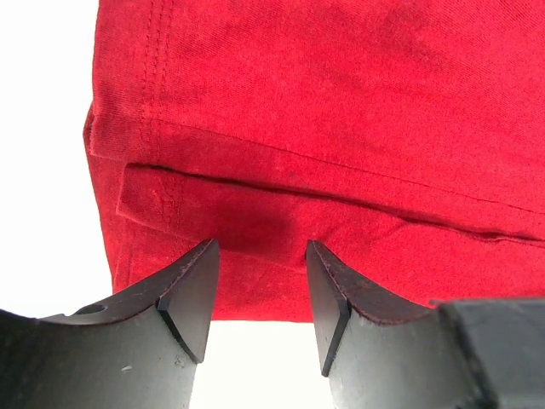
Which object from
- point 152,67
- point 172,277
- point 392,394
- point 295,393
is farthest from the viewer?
point 295,393

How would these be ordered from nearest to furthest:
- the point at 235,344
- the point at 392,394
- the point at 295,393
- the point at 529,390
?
the point at 529,390
the point at 392,394
the point at 235,344
the point at 295,393

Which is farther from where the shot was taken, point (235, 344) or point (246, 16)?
point (235, 344)

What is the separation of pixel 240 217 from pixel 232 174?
0.070 feet

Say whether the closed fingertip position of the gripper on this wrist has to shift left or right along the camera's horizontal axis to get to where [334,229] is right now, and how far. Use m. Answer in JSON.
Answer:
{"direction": "right", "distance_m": 0.036}

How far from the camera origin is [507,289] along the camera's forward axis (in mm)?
197

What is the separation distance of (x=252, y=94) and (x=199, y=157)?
3.5cm

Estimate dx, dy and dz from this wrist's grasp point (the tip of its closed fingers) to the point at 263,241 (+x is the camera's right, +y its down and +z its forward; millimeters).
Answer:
(0, 0, 14)

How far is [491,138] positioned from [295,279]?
0.12 metres

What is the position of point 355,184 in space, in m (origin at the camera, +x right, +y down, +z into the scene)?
(0.039, -0.012, 0.162)

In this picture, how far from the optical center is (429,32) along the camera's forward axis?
0.14 m

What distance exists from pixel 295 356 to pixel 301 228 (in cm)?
9.9

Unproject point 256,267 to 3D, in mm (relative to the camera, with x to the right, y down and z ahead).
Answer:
(-10, 31, 177)

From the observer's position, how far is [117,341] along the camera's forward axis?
0.199ft

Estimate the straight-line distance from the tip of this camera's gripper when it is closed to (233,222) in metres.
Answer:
0.02

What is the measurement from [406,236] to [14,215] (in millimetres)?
197

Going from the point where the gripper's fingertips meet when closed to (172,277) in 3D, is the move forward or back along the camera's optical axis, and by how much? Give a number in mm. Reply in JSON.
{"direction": "back", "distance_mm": 50}

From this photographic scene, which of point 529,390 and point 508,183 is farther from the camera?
point 508,183

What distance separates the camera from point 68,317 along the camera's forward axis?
0.217 ft

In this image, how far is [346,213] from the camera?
6.60 inches

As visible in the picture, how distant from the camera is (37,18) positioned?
129mm

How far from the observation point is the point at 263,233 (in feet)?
0.53

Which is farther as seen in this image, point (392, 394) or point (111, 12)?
point (111, 12)

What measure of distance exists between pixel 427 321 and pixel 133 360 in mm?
57

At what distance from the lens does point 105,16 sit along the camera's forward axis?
11.6cm

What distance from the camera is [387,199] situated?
0.551ft

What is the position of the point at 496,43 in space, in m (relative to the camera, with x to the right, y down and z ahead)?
(0.095, -0.072, 0.142)
